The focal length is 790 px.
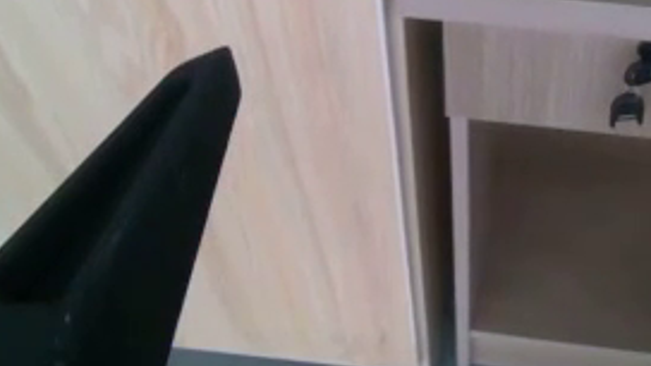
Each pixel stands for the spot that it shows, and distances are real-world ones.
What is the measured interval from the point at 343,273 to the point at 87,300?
0.725 m

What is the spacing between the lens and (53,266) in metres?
0.099

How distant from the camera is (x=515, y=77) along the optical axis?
0.554m

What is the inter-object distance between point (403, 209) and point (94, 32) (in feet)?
0.967

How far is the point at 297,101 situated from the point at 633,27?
0.837 ft

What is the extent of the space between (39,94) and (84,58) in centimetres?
7.1

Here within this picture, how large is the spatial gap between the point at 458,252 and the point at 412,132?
20.4 cm

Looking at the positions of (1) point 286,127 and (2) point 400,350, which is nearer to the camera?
(1) point 286,127

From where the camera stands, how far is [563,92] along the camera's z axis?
55.3 cm

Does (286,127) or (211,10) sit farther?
(286,127)

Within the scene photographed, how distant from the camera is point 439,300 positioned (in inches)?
36.83

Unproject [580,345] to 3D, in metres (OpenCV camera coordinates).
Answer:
(0.309, 0.198, 0.940)

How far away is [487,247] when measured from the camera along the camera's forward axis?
101.5cm

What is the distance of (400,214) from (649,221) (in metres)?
0.464

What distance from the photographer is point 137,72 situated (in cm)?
61.9

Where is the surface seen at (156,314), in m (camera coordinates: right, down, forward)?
(-0.021, 0.017, 0.109)

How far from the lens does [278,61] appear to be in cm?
57.6

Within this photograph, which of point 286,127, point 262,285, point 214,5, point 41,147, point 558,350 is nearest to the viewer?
point 214,5

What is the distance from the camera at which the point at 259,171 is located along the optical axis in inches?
27.27

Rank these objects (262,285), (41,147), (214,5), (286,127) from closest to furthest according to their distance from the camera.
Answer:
1. (214,5)
2. (286,127)
3. (41,147)
4. (262,285)

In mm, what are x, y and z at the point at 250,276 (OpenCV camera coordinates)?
(-72, 94, 853)

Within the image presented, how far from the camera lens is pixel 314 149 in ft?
2.138
